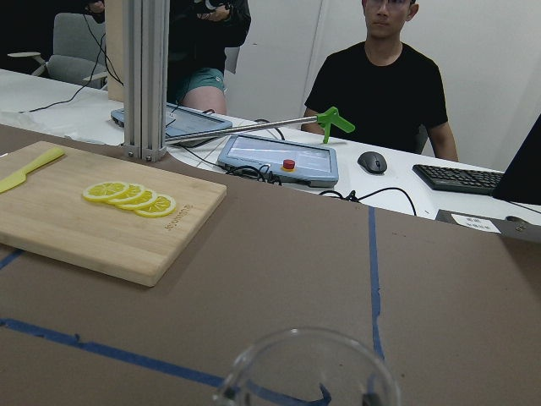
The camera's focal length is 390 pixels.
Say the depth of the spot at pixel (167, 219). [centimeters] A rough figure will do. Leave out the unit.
50
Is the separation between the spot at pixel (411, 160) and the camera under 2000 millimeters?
Yes.
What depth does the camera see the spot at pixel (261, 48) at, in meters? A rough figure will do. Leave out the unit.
2.44
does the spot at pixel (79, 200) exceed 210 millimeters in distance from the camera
Yes.
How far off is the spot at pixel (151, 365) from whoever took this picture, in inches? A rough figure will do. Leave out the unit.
13
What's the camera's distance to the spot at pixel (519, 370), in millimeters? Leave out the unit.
388
